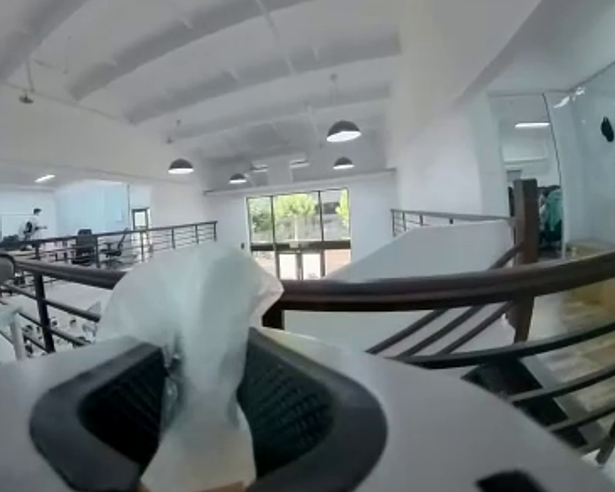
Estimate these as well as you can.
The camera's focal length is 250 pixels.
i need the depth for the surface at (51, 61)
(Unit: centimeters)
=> around 165.5 cm
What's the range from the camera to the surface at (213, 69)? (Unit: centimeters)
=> around 328.5 cm
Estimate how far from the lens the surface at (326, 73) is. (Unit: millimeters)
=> around 3837 mm
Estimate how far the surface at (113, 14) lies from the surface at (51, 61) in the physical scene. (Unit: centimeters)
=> around 135.1 cm
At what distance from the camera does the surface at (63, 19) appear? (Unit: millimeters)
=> around 1070 mm
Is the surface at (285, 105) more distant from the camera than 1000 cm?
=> no
